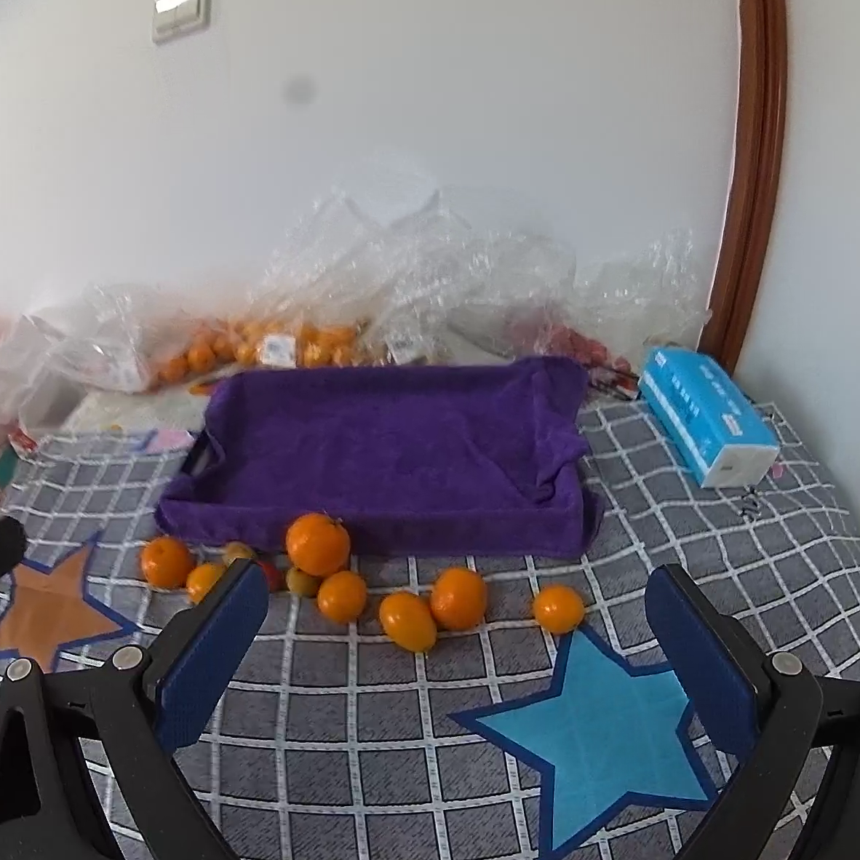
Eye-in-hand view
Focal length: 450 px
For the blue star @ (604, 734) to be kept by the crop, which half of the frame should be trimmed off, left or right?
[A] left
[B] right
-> A
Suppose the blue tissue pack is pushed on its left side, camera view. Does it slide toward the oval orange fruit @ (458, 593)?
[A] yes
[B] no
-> B
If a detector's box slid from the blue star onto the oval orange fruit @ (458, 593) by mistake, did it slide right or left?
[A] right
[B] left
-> B
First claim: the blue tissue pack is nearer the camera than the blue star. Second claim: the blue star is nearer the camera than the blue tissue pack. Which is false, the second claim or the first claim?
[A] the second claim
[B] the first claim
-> B
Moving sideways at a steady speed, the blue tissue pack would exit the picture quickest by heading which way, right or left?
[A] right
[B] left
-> A
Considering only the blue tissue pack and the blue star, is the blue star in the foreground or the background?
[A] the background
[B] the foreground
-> B
